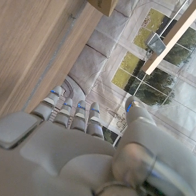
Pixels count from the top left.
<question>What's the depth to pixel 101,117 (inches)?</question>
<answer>23.7 inches.</answer>
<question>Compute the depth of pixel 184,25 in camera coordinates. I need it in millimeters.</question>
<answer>320 millimeters.</answer>
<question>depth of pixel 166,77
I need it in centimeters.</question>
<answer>57.7 centimeters.</answer>
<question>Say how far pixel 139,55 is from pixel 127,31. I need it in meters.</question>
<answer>0.113 meters.</answer>
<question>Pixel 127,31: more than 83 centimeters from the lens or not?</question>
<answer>No.</answer>
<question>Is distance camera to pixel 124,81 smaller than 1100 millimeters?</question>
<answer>Yes.</answer>
